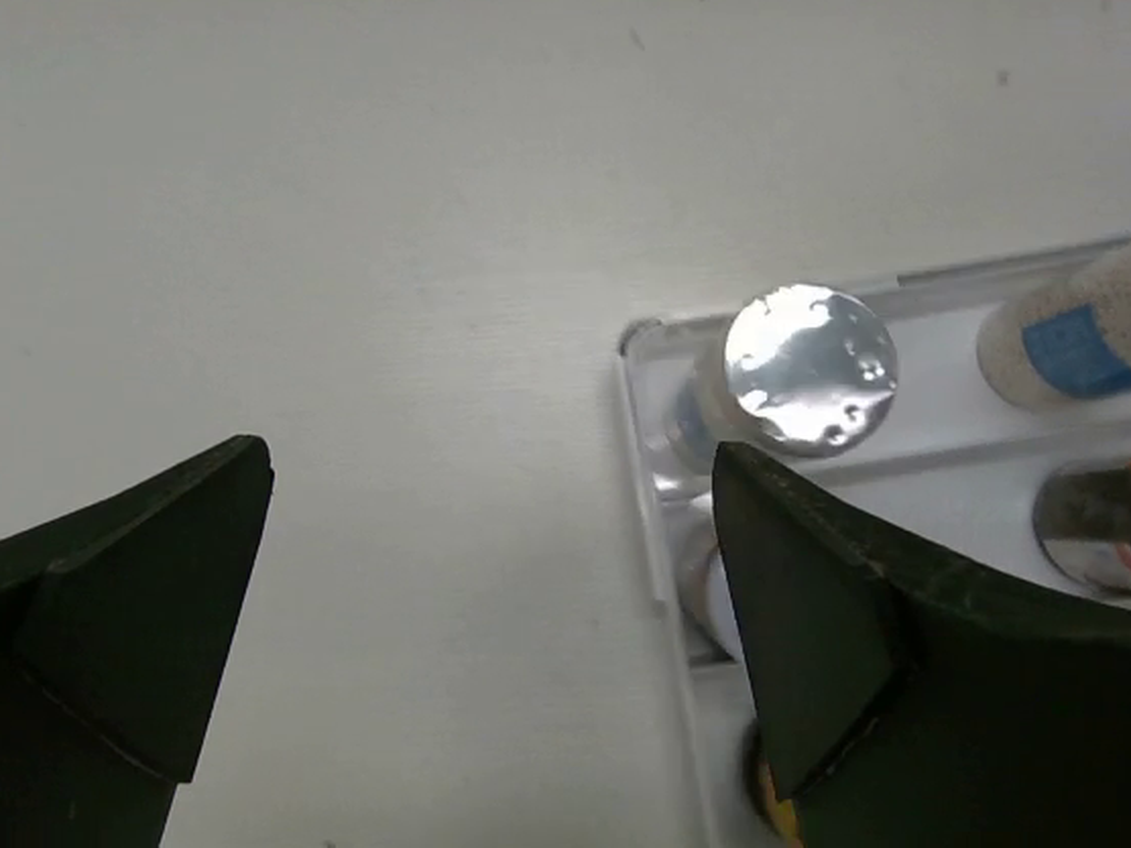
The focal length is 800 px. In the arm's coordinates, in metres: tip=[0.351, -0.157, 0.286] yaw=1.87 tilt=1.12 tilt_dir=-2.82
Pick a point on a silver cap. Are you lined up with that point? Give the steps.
Silver cap: pixel (812, 371)
Spot straight below the gripper: (529, 522)
Offset right in the picture: about 0.098 m
Offset up in the picture: about 0.042 m
Picture right, in the arm's axes = (cos(yaw), sin(yaw)) = (cos(1.87), sin(1.87)) = (-0.295, 0.956)
Picture up, in the arm's axes = (-sin(yaw), cos(yaw)) = (-0.956, -0.295)
Move = offset right * picture right + offset up * picture up = 0.098 * (-0.295, 0.956) + 0.042 * (-0.956, -0.295) = (-0.069, 0.081) m
Goal = tip + move = (0.351, -0.157) + (-0.069, 0.081) = (0.282, -0.076) m
Distance to move = sqrt((-0.069)^2 + 0.081^2) = 0.106 m
Lined up (within 0.02 m)? 0.106 >= 0.02, so no
